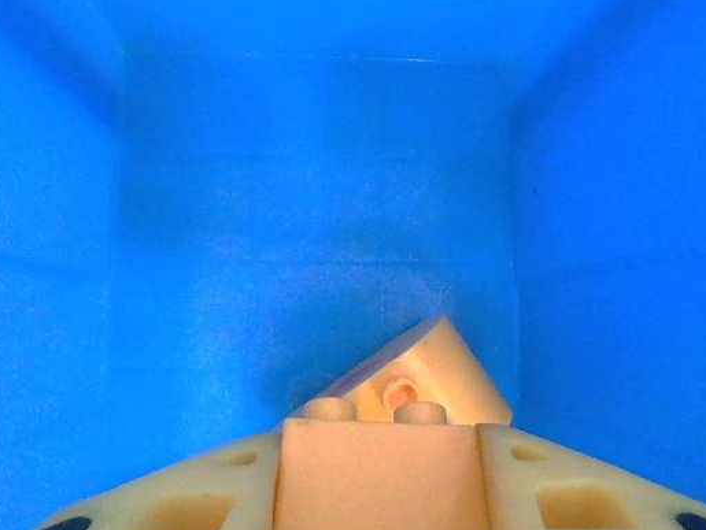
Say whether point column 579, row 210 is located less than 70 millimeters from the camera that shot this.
Nope

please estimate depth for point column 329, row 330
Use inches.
About 6.5 inches from the camera.

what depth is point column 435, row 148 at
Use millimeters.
Estimated at 173 millimeters.

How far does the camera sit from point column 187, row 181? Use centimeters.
I'd estimate 16.9 centimeters.

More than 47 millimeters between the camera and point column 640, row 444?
Yep

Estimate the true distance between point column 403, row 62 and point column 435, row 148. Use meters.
My estimate is 0.030 meters.

